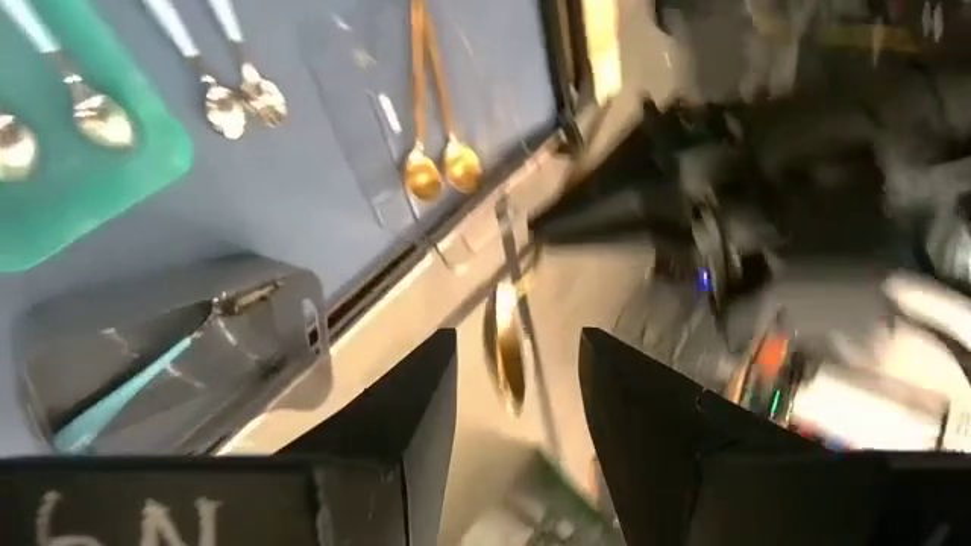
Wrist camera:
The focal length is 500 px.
<question>The teal handle located at [82, 431] is the target. How far do I shift sideways and vertically to align, in m?</question>
<answer>To point right at the teal handle located at [82, 431], I need to shift 0.310 metres left and 0.187 metres down.</answer>
<question>remaining fingertip advance to the teal handle located at [82, 431], in m?</question>
<answer>Moving straight along its axis, the tool tip reaches the level of the teal handle located at [82, 431] after 0.204 metres.</answer>
